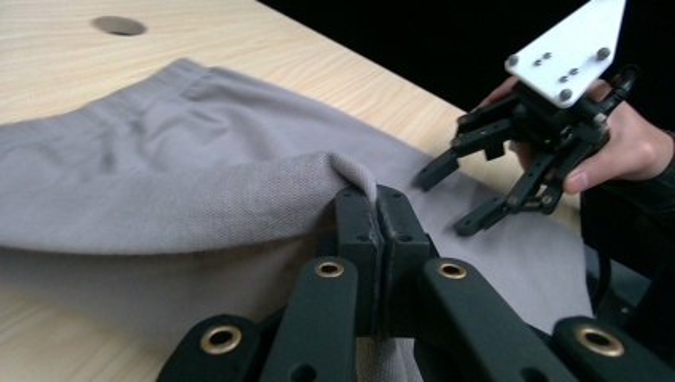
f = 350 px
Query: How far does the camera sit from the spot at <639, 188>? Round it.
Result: approx. 12 inches
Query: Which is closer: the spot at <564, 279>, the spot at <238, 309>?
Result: the spot at <238, 309>
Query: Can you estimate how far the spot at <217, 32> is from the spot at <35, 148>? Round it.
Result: approx. 11 inches
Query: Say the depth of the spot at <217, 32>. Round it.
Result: approx. 17 inches
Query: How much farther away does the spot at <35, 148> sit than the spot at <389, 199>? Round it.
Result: approx. 5 inches
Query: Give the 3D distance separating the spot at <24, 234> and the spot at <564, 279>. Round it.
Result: approx. 14 inches
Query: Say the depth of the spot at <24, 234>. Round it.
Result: approx. 6 inches
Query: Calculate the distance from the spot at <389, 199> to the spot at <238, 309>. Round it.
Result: approx. 4 inches
